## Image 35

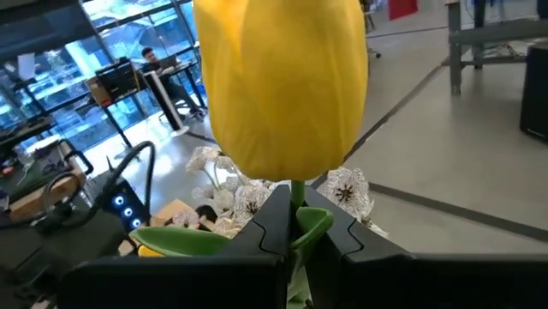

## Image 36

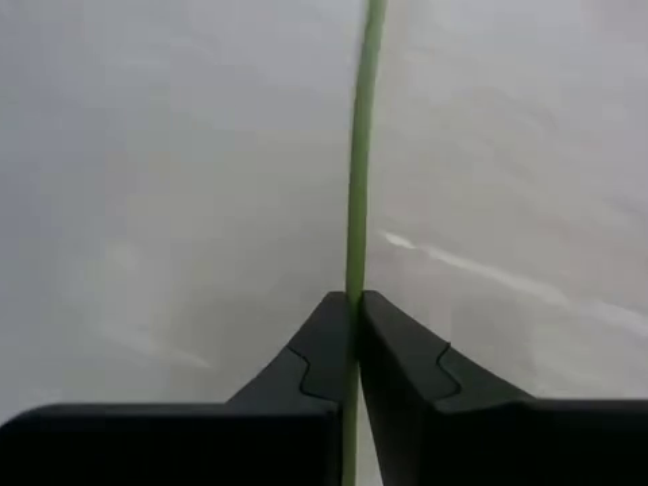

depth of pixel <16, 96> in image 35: 2.9 m
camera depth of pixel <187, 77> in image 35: 4.7 m
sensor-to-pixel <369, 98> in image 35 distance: 3.1 m
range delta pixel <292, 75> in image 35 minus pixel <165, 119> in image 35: -4.5 m
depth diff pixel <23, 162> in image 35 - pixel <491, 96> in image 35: -0.4 m
